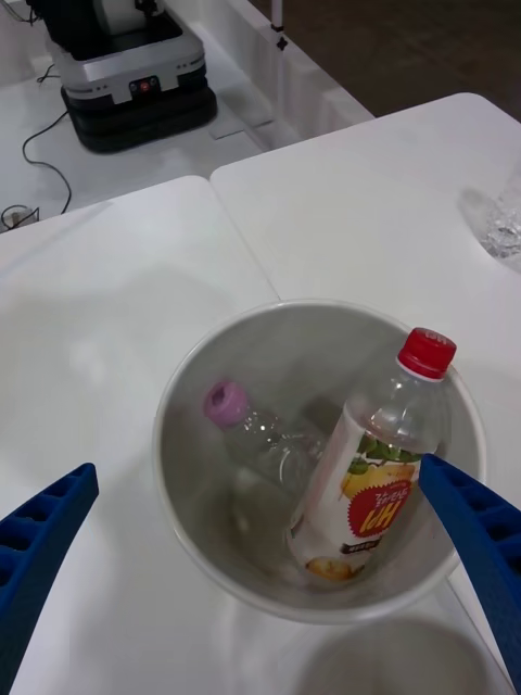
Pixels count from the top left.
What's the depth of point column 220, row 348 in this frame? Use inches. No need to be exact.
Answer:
It's roughly 13 inches from the lens.
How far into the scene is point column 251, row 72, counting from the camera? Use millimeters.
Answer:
2188 millimeters.
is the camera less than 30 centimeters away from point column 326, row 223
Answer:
No
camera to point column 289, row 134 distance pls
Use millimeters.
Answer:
2014 millimeters.
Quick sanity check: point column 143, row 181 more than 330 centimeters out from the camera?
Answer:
No
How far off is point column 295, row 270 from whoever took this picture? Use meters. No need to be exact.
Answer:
It's 0.64 meters away.
